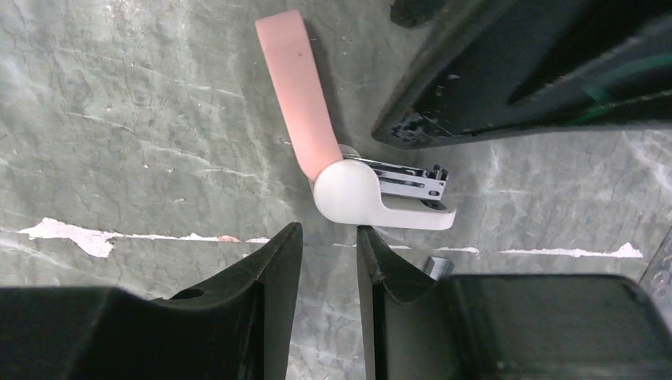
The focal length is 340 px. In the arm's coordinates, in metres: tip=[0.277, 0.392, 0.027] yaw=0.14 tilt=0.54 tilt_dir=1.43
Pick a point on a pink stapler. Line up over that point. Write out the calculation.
Pink stapler: pixel (372, 193)
Spot straight below the gripper: (324, 216)
Error right in the picture ≈ 0.014 m
Error up in the picture ≈ 0.022 m
Picture right, in the arm's axes = (cos(yaw), sin(yaw)) = (cos(0.14), sin(0.14)) = (0.990, 0.140)
Picture up, in the arm's axes = (-sin(yaw), cos(yaw)) = (-0.140, 0.990)
Move = error right × picture right + error up × picture up = 0.014 × (0.990, 0.140) + 0.022 × (-0.140, 0.990) = (0.011, 0.024) m
Target = tip + move = (0.277, 0.392) + (0.011, 0.024) = (0.288, 0.416) m
Distance to move = √(0.011² + 0.024²) = 0.026 m
Lined up already (within 0.02 m)? 0.026 ≥ 0.02, so no
